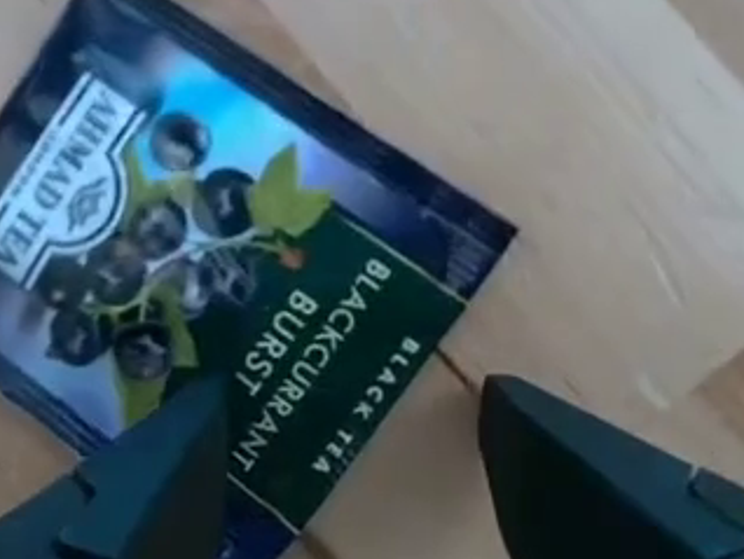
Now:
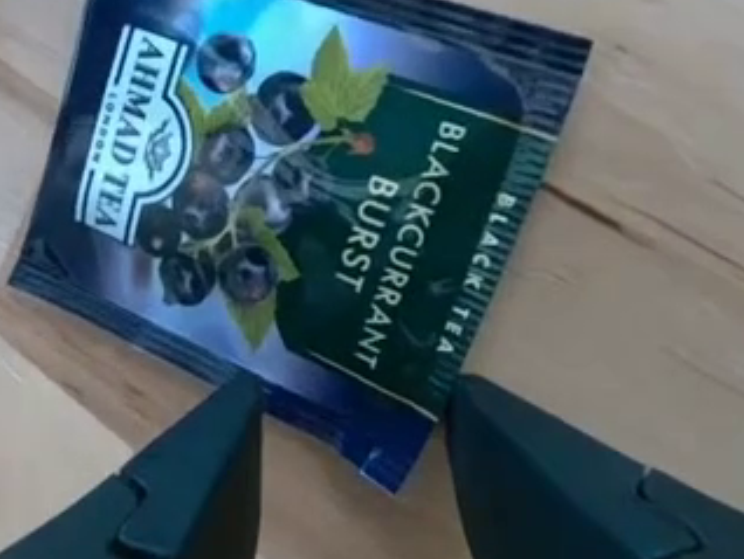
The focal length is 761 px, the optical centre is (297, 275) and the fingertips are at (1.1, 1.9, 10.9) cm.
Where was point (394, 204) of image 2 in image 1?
[308, 322]
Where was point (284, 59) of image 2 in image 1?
[238, 157]
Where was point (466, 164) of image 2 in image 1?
[384, 304]
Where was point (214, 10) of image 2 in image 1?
[180, 87]
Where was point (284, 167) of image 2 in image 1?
[211, 258]
